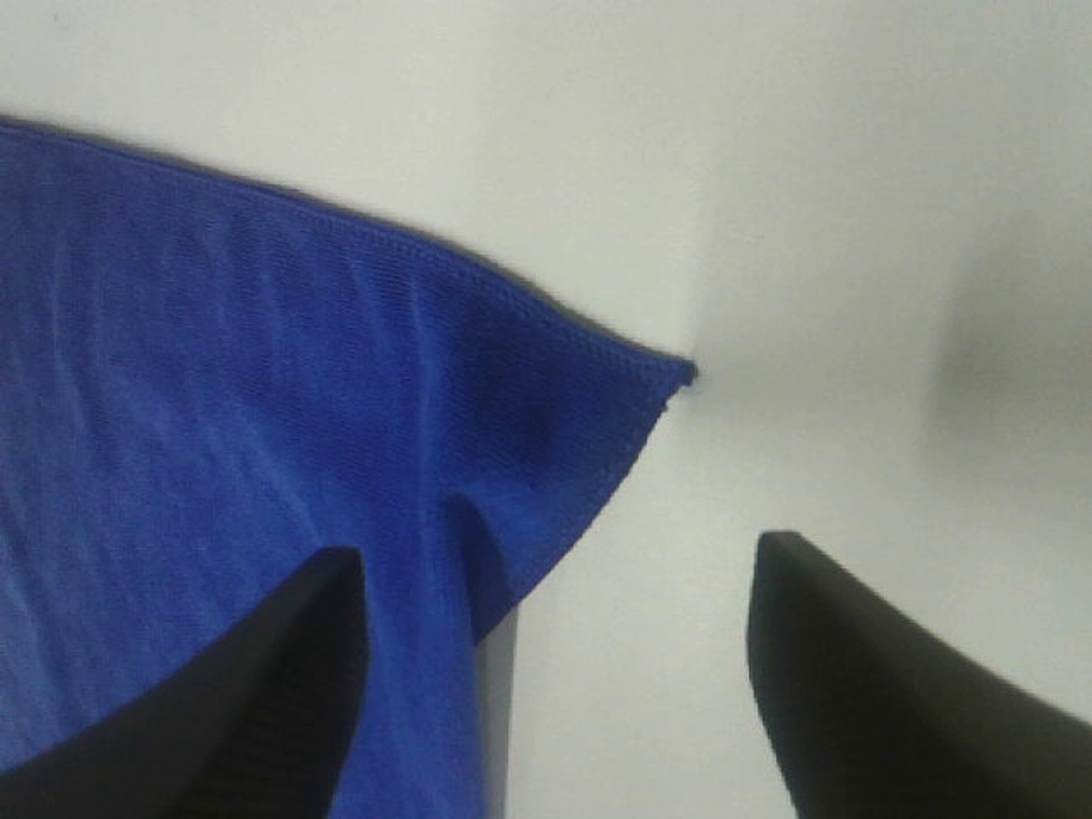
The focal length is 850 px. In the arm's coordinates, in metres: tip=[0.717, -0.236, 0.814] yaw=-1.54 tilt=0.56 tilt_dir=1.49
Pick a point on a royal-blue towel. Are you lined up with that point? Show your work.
Royal-blue towel: at (256, 376)
Where the gripper would land: (712, 452)
Error right in the picture ~ -0.127 m
Error up in the picture ~ -0.004 m
Picture right, in the arm's axes = (cos(yaw), sin(yaw)) = (cos(-1.54), sin(-1.54)) = (0.031, -1.000)
Picture up, in the arm's axes = (-sin(yaw), cos(yaw)) = (1.000, 0.031)
Move = error right * picture right + error up * picture up = -0.127 * (0.031, -1.000) + (-0.004) * (1.000, 0.031) = (-0.008, 0.127) m
New position = tip + move = (0.717, -0.236) + (-0.008, 0.127) = (0.709, -0.109) m
Distance to move = sqrt((-0.008)**2 + 0.127**2) = 0.127 m
Lined up (within 0.02 m)? 0.127 >= 0.02, so no
